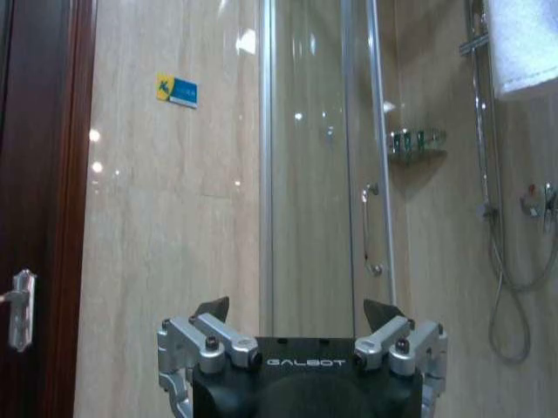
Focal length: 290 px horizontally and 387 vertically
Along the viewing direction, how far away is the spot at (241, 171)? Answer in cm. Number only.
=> 97.7
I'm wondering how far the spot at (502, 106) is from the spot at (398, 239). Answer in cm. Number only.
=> 58.4
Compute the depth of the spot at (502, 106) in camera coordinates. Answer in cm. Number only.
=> 114.1
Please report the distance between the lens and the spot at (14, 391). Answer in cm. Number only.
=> 68.8
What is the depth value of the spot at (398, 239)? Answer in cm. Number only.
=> 139.6
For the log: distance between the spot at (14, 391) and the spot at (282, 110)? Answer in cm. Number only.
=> 97.4
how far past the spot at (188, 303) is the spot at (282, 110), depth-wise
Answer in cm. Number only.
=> 22.9
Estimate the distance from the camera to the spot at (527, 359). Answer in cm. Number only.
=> 103.1
